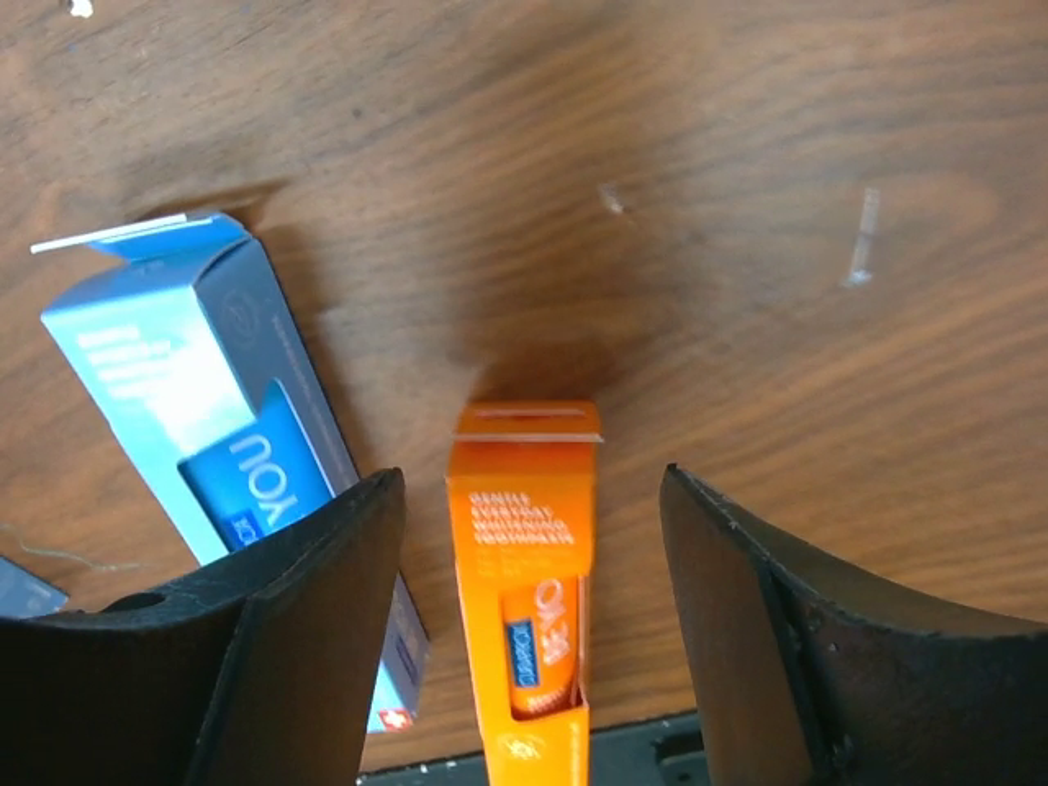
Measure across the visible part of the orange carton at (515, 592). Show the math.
Real size ≈ 3.6 cm
Edge pixels: (459, 590), (587, 595)
Apparent size = √((587 - 459)² + (595 - 590)²) = 128 px
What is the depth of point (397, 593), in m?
0.212
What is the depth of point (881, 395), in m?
0.178
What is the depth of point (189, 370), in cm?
14.1
